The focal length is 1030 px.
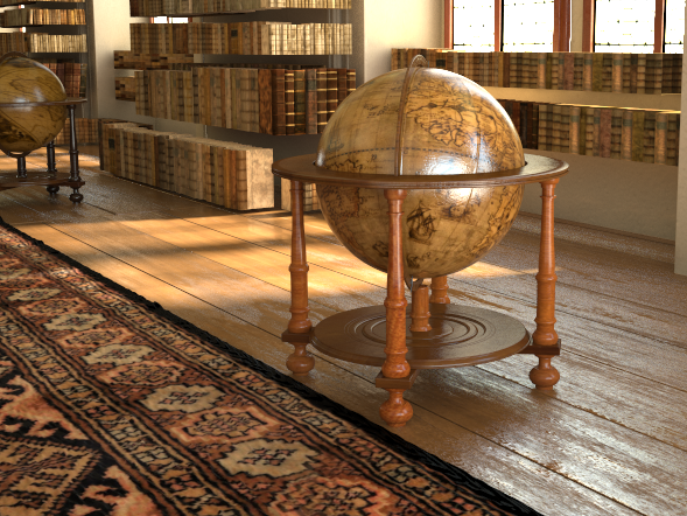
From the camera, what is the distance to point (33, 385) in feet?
15.2

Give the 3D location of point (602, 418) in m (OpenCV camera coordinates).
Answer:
(1.04, 0.65, 4.13)

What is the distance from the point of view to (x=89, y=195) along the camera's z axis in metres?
10.7

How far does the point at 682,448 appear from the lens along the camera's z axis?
12.5 ft

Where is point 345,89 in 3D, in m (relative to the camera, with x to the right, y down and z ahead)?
(0.02, -1.56, 9.55)

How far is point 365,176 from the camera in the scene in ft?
13.0

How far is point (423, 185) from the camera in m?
3.84

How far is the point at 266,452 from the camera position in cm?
381

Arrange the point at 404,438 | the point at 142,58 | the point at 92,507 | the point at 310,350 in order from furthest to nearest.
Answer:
the point at 142,58, the point at 310,350, the point at 404,438, the point at 92,507

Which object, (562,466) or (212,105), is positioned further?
(212,105)

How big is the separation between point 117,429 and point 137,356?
951 mm

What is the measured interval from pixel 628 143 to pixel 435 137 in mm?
3678

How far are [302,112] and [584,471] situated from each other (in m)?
6.22

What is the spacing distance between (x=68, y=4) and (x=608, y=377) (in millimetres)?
14290

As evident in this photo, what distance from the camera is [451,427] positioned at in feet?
13.3

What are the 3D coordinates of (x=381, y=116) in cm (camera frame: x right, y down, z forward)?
(15, -56, 410)

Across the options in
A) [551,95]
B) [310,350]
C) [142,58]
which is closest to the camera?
[310,350]

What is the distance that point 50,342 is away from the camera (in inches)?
208

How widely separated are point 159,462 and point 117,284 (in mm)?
2956

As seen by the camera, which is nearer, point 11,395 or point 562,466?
point 562,466

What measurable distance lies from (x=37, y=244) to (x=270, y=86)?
8.38 ft

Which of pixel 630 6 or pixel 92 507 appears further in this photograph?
pixel 630 6

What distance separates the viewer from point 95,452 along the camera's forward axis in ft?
12.7
